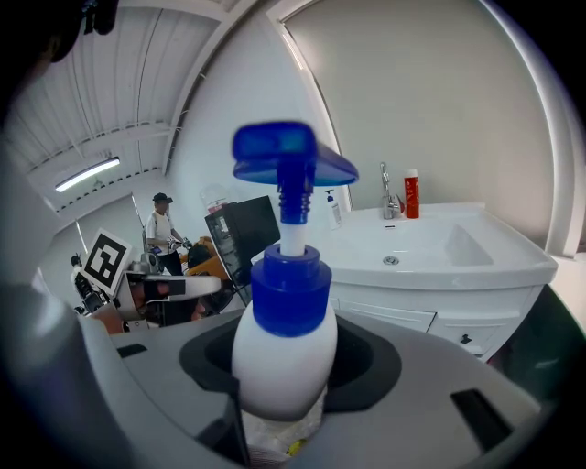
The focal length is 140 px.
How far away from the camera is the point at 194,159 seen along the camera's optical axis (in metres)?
1.548

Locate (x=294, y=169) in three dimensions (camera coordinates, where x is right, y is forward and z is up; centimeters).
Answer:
(0.1, 5.3, 2.8)

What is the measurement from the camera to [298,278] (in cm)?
6.0

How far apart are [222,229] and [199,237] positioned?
84.96 inches

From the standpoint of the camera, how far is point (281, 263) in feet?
0.198

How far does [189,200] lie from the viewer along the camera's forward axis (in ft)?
6.854

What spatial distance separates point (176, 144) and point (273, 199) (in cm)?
242.1

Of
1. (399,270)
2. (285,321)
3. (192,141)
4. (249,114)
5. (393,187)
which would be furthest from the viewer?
(192,141)

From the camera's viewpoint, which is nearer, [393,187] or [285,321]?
[285,321]

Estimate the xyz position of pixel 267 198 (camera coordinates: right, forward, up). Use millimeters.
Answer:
(-190, 1028, 299)

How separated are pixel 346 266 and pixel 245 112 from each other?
133.7 centimetres

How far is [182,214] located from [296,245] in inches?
145.20

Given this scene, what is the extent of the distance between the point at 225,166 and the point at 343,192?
1.171 meters

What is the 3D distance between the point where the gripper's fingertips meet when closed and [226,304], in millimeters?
1220

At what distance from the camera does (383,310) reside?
0.349m

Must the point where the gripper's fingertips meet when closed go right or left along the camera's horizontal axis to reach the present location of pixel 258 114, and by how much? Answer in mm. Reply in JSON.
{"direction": "left", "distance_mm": 251}

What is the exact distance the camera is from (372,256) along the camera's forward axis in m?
0.367

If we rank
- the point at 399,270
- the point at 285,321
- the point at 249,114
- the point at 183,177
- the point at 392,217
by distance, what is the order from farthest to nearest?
the point at 183,177, the point at 249,114, the point at 392,217, the point at 399,270, the point at 285,321

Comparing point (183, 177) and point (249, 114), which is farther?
point (183, 177)

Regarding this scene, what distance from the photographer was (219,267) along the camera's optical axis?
1579 millimetres

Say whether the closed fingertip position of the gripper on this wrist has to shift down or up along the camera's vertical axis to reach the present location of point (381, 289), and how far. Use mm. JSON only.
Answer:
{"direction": "down", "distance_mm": 89}

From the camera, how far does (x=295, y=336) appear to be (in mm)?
65

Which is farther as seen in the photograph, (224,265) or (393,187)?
(224,265)

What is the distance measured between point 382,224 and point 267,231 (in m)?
0.755

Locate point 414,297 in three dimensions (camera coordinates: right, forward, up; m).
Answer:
(0.319, 0.278, -0.157)

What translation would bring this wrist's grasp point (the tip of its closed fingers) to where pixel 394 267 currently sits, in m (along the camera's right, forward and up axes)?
(0.258, 0.187, -0.020)

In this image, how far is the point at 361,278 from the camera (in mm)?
345
